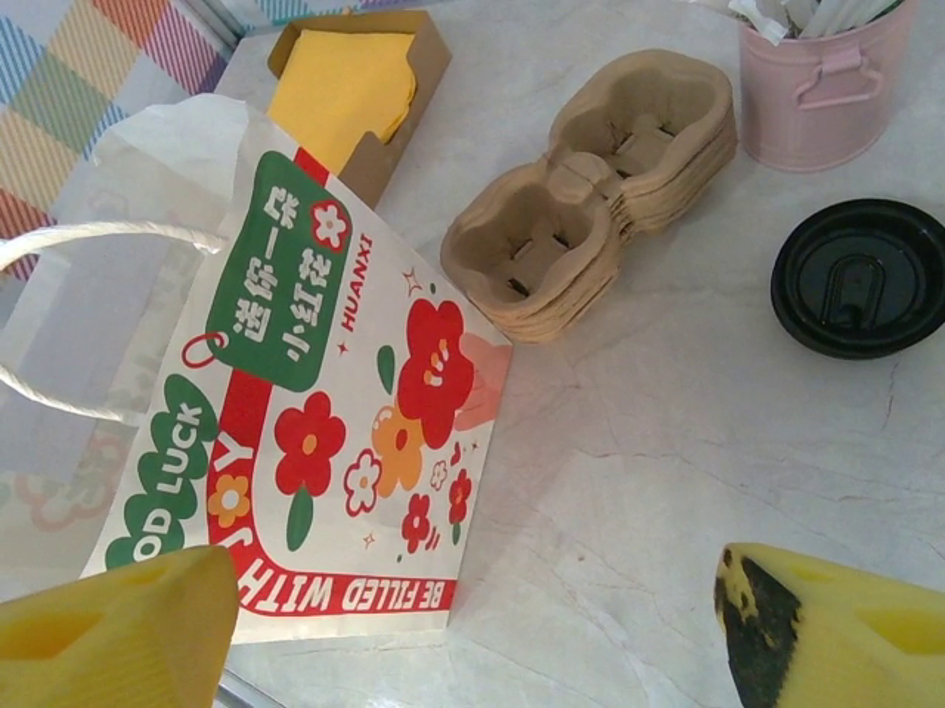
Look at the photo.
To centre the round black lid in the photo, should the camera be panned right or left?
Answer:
right
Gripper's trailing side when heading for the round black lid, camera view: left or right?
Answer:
left
